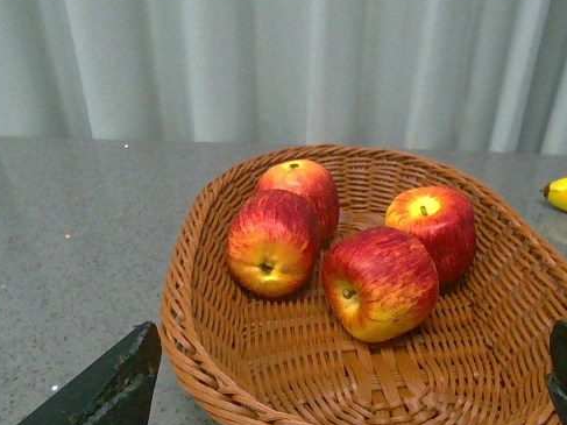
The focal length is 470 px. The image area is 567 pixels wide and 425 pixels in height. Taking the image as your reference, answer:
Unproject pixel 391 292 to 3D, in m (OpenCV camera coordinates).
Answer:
(0.061, 0.045, 0.256)

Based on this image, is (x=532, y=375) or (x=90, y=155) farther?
(x=90, y=155)

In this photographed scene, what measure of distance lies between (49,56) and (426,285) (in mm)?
644

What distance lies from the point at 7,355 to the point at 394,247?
0.252 meters

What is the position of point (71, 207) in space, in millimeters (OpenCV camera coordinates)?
(-216, -4, 484)

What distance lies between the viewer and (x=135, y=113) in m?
0.681

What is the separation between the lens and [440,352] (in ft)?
0.926

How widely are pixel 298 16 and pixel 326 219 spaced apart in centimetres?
34.3

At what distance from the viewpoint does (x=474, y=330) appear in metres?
0.298

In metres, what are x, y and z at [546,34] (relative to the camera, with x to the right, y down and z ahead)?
(0.340, -0.230, 0.588)

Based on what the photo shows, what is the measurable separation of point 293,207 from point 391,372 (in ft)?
0.401

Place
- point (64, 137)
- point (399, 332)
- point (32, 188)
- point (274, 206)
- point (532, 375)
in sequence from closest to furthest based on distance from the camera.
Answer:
point (532, 375) < point (399, 332) < point (274, 206) < point (32, 188) < point (64, 137)

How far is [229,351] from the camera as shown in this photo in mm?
263

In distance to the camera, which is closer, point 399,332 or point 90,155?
point 399,332

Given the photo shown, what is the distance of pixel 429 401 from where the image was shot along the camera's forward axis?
24.6 centimetres

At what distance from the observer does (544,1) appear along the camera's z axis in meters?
0.552

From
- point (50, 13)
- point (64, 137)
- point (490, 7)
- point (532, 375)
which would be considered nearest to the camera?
point (532, 375)

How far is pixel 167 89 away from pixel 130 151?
0.365ft

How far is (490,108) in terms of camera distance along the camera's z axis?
0.640 meters

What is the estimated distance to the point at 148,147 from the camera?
2.141 ft

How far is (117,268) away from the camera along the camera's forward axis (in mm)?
385

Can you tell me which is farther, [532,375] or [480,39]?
[480,39]

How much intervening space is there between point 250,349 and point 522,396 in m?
0.155
